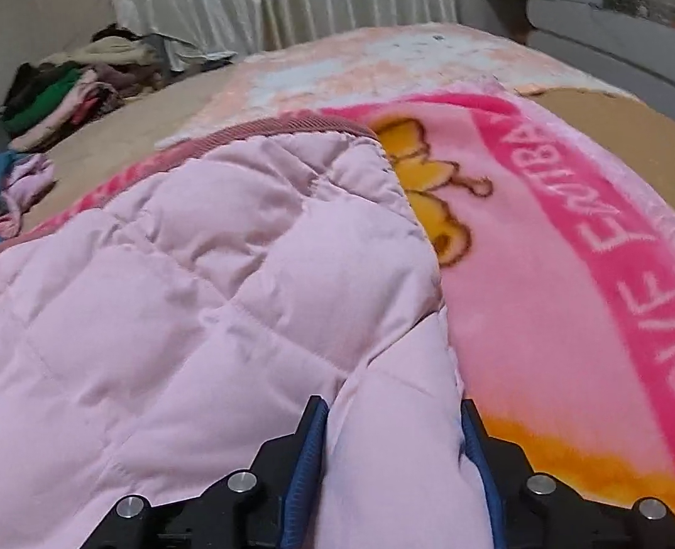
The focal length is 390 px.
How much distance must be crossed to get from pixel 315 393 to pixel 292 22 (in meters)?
2.508

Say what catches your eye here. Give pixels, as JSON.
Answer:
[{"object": "jacket", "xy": [144, 342]}]

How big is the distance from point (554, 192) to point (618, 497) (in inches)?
8.33

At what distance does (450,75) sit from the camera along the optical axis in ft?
1.755

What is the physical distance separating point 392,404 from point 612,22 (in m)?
1.660

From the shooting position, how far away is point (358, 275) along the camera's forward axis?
154mm

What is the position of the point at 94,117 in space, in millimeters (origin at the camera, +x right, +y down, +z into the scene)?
(-1234, -803, 1530)

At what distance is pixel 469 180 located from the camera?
273 millimetres

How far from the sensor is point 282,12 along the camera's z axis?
194.7 centimetres

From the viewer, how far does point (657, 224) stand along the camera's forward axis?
197 millimetres

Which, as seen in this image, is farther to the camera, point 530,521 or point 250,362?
point 250,362

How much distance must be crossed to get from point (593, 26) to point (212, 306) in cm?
173.8

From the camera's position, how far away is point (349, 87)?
566 mm

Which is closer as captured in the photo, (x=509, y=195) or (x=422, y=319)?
(x=422, y=319)

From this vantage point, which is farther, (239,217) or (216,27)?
(216,27)

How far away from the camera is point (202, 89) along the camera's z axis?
992mm

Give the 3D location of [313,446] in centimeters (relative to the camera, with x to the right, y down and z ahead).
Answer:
(-0.8, 4.6, 9.7)

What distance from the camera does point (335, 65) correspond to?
759mm
